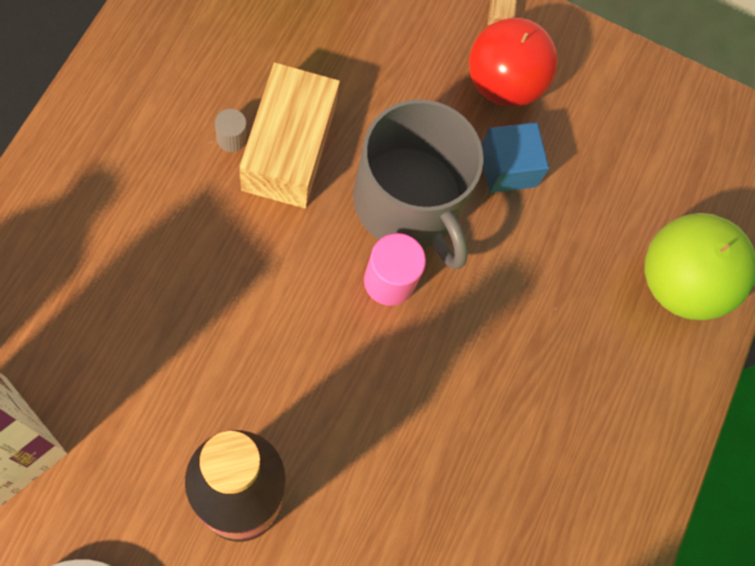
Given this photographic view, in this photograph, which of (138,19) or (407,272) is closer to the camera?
(407,272)

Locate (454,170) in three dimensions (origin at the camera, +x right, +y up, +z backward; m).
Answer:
(0.063, 0.093, -0.799)

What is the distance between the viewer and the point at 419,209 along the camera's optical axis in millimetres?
708

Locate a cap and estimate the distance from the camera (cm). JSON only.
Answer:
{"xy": [230, 130], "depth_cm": 77.1}

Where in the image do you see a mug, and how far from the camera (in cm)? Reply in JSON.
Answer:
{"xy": [419, 174], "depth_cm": 80.5}

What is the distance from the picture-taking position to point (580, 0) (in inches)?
47.44

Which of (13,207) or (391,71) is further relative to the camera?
(391,71)

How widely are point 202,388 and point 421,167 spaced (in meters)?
0.25

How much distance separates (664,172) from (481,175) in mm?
160

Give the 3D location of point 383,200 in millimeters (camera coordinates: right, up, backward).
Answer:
(5, 61, -717)

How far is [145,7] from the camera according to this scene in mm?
828

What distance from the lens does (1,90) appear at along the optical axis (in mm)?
1752

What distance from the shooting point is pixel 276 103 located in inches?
30.04

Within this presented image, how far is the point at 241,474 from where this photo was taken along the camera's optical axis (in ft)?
1.62

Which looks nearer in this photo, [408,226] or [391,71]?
[408,226]

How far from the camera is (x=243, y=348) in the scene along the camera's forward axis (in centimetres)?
74.9

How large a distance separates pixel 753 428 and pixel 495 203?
69.3 cm

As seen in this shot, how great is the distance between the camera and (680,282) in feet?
2.42

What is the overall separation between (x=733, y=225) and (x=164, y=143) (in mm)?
455
